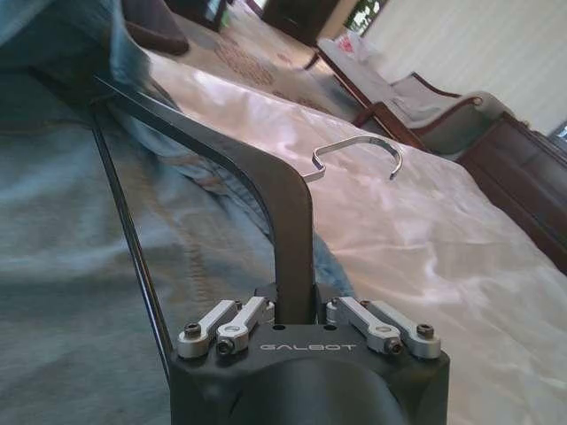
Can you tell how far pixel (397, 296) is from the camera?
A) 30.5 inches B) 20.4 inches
B) 20.4 inches

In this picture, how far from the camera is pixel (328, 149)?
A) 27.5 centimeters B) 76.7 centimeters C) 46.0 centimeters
B) 76.7 centimeters

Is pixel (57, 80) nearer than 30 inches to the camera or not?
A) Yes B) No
A) Yes

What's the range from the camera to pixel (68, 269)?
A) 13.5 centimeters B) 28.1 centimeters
B) 28.1 centimeters

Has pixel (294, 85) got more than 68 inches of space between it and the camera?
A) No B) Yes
B) Yes

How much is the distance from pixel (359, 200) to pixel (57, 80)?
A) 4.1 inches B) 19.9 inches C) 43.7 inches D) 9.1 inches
B) 19.9 inches

